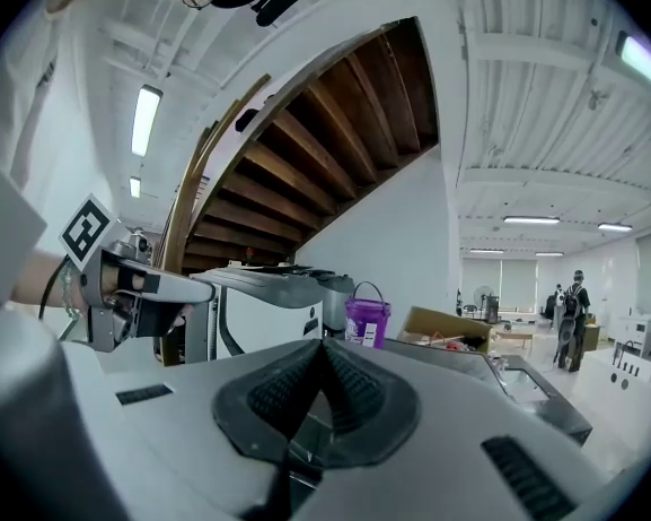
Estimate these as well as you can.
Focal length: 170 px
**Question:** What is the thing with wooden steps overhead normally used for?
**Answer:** It is a staircase, used for walking between floors.

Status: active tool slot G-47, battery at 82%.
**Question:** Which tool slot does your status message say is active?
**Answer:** The active tool slot is G-47.

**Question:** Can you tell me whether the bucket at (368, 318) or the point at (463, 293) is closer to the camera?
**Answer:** bucket at (368, 318)

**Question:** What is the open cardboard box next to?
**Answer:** A purple bucket

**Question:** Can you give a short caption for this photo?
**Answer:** Gripper view of a bright workshop with stairs

